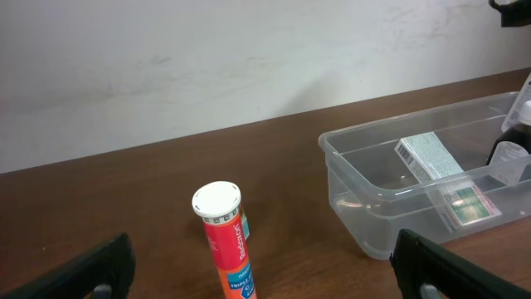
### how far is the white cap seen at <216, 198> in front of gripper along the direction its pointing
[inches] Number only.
3.2

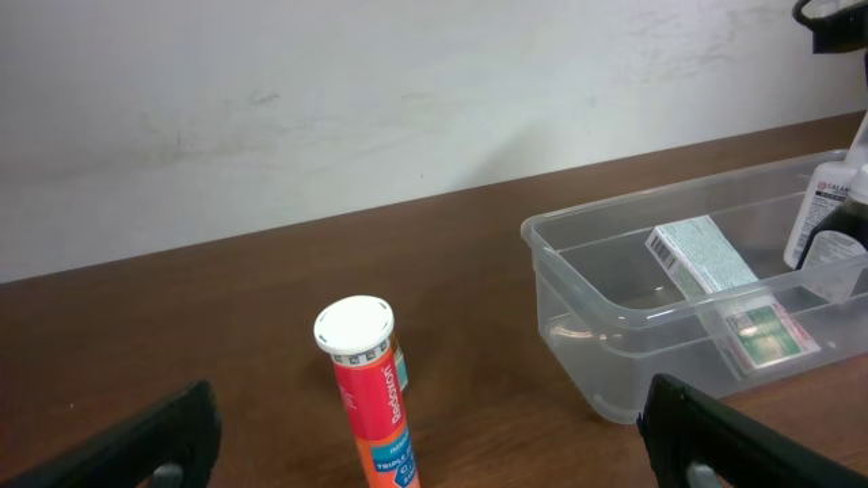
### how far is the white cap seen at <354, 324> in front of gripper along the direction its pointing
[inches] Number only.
3.2

